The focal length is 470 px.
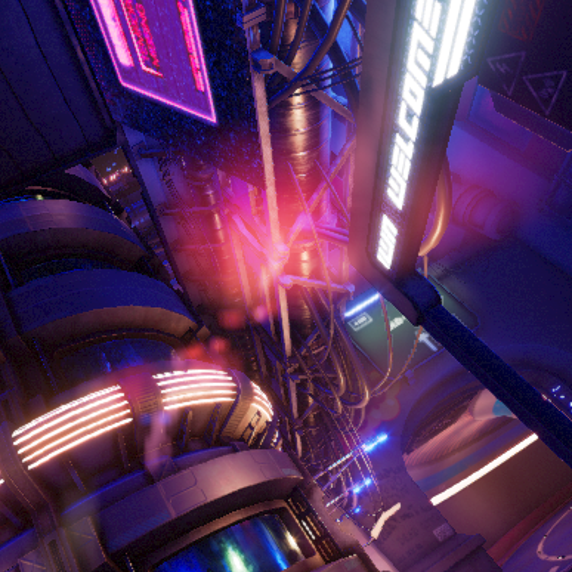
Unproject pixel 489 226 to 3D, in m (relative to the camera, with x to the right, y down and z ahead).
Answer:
(13.15, -3.66, 33.96)

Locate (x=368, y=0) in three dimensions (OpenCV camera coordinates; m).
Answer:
(0.46, -1.69, 3.13)

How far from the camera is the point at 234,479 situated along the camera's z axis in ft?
25.4

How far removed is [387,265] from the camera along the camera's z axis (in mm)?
4523

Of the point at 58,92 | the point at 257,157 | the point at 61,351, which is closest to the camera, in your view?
the point at 257,157

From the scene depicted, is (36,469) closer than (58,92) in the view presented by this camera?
Yes

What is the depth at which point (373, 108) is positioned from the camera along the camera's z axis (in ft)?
11.7

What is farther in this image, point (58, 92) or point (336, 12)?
point (58, 92)

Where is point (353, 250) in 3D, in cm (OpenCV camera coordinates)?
(63, -32, 483)

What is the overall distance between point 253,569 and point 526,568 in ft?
129

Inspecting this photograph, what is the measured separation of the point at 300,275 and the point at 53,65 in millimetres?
7094

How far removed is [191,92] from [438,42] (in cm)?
613

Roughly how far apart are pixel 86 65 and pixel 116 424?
24.7ft

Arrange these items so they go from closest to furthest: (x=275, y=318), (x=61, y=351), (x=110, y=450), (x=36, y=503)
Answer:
(x=36, y=503)
(x=110, y=450)
(x=61, y=351)
(x=275, y=318)

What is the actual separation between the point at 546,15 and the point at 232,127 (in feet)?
20.9

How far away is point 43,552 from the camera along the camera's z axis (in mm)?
6108

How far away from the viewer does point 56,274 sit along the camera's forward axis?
433 inches

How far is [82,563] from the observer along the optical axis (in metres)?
6.14

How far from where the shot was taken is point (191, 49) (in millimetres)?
7490

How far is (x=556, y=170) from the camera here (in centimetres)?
3651

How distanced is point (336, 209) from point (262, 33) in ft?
15.0

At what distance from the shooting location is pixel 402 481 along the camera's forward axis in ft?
89.8

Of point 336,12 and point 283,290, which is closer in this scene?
point 336,12
